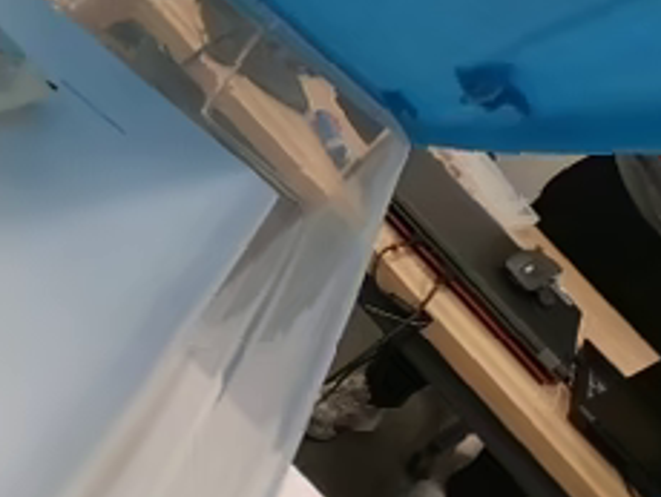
What's the camera's distance to the surface at x=596, y=340?
(A) 62.7 cm (B) 135.6 cm (C) 29.0 cm (D) 13.4 cm
Answer:
(B) 135.6 cm
how far the surface at x=346, y=294 from the surface at x=260, y=93
(A) 16.9 cm (B) 33.1 cm
Answer:
(A) 16.9 cm
How far off is the surface at x=343, y=145 from whoever took this picture?
(A) 79.9 cm (B) 46.0 cm
Answer:
(B) 46.0 cm
Please report the distance between the lens and the surface at x=346, y=294.
(A) 33.1 cm (B) 108.7 cm (C) 60.0 cm
Answer:
(A) 33.1 cm
Estimate depth: the surface at x=260, y=93.
(A) 46.0 cm (B) 25.7 cm (C) 82.5 cm
Answer:
(A) 46.0 cm
When you look at this picture and think about how far things are from the camera, which would you say is nearer, the surface at x=607, y=179 or the surface at x=564, y=360?
(A) the surface at x=607, y=179 (B) the surface at x=564, y=360
Answer:
(B) the surface at x=564, y=360
From where this photo was taken, how far away is the surface at x=441, y=429?
(A) 235.8 cm (B) 352.6 cm (C) 157.7 cm
Answer:
(A) 235.8 cm
